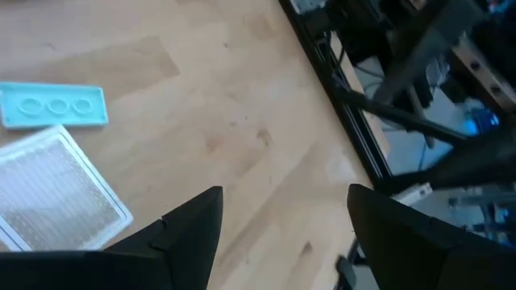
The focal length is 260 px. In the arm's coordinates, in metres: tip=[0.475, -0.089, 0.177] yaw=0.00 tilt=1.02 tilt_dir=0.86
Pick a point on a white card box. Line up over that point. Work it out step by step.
White card box: pixel (56, 189)
Spot straight below the gripper: (134, 217)
Offset right in the image ≈ -0.055 m
Offset up in the image ≈ 0.015 m
Image right, in the arm's axes = (cos(yaw), sin(yaw)) = (cos(0.00), sin(0.00)) = (1.000, 0.000)
Image up, in the arm's axes = (-sin(yaw), cos(yaw)) = (0.000, 1.000)
Move = offset right × image right + offset up × image up = -0.055 × (1.000, 0.000) + 0.015 × (0.000, 1.000) = (-0.055, 0.015) m
New position = tip + move = (0.475, -0.089) + (-0.055, 0.015) = (0.420, -0.074) m
Distance to move = √((-0.055)² + 0.015²) = 0.057 m
Lined up to begin with (within 0.02 m)? 0.057 ≥ 0.02, so no
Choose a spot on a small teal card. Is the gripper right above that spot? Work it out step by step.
Small teal card: pixel (53, 106)
Spot straight below the gripper: (134, 217)
Offset right in the image ≈ -0.070 m
Offset up in the image ≈ 0.077 m
Image right, in the arm's axes = (cos(yaw), sin(yaw)) = (cos(0.00), sin(0.00)) = (1.000, 0.000)
Image up, in the arm's axes = (-sin(yaw), cos(yaw)) = (0.000, 1.000)
Move = offset right × image right + offset up × image up = -0.070 × (1.000, 0.000) + 0.077 × (0.000, 1.000) = (-0.070, 0.077) m
New position = tip + move = (0.475, -0.089) + (-0.070, 0.077) = (0.405, -0.012) m
Distance to move = √((-0.070)² + 0.077²) = 0.104 m
Lined up (within 0.02 m)? 0.104 ≥ 0.02, so no
